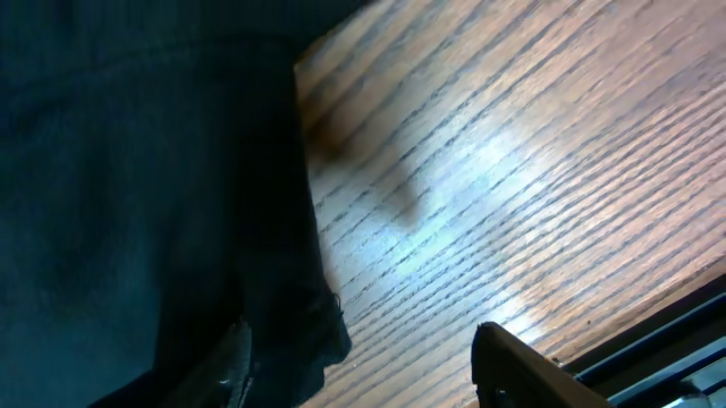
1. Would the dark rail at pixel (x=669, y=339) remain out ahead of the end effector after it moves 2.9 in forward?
no
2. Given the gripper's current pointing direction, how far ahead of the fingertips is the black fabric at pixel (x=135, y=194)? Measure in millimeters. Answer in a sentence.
The approach-axis offset between the TCP and the black fabric at pixel (x=135, y=194) is 23 mm.
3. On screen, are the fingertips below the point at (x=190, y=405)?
No.
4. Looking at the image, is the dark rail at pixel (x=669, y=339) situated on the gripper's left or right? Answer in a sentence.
To grasp the dark rail at pixel (x=669, y=339), the jaws have to slide right.
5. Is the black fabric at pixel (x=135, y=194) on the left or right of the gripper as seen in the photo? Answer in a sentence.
With respect to the fingers, the black fabric at pixel (x=135, y=194) is located on the left.
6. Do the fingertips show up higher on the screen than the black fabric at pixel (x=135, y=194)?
No.
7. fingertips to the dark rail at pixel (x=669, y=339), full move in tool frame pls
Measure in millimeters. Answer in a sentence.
It's 127 mm to the right, 44 mm down and 41 mm forward in the gripper's frame.
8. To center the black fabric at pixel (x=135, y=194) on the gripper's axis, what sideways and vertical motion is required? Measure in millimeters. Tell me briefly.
Shift 64 mm to the left and 29 mm up.
